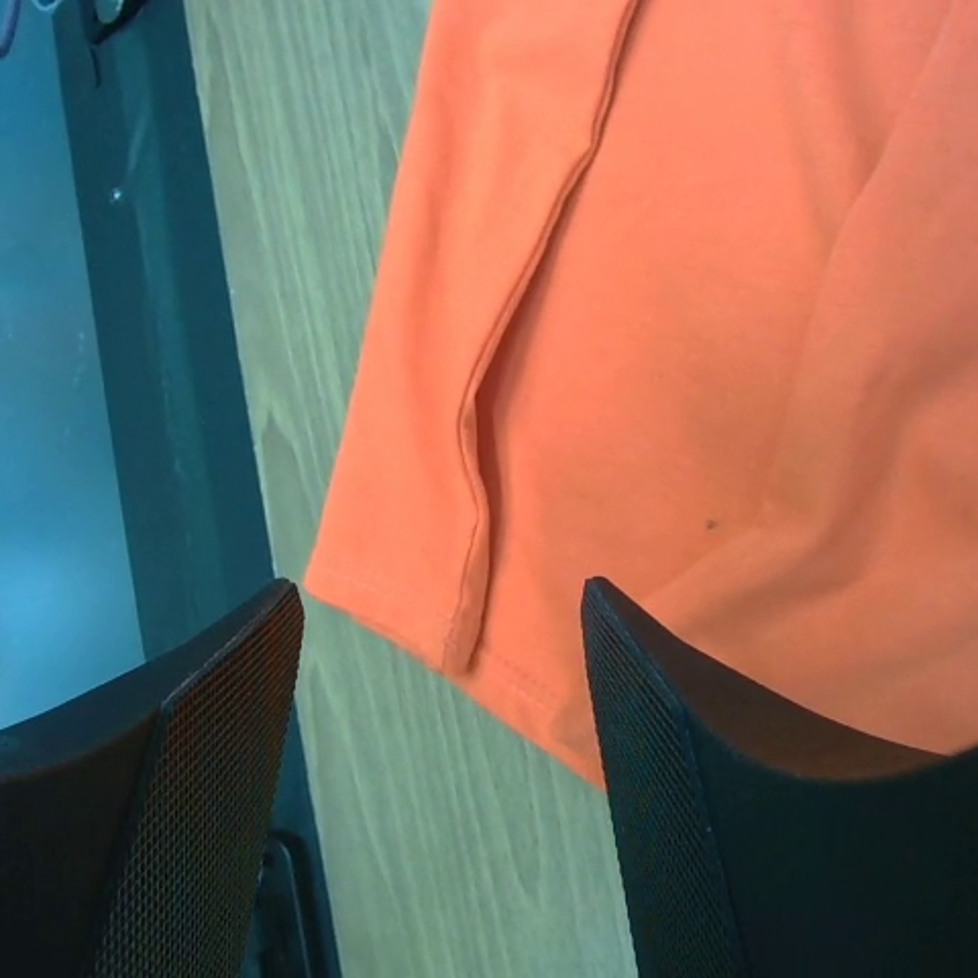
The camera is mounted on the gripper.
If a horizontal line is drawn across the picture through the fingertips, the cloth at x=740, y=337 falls above it.
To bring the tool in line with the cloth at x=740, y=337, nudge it right.
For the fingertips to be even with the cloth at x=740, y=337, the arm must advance 3.3 in.
